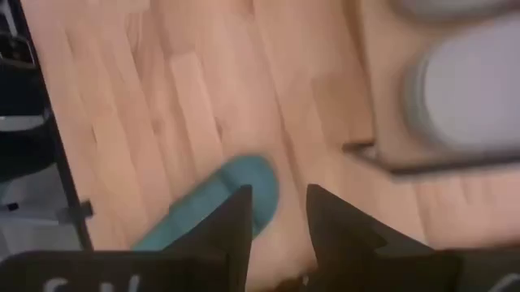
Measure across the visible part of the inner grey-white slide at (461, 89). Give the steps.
Physical size: about 7.3 cm
Endpoints: (461, 34), (461, 151)
Size in the image = 151 - 34 = 117 px
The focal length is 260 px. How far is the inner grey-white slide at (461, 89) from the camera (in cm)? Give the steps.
Depth = focal length * physical size / size in the image = 260 * 7.3 / 117 = 16.2 cm
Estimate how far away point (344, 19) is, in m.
0.34
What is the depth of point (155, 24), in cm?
37.4
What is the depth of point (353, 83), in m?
0.34
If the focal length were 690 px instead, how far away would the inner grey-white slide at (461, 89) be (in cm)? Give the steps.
Depth = focal length * physical size / size in the image = 690 * 7.3 / 117 = 43.1 cm
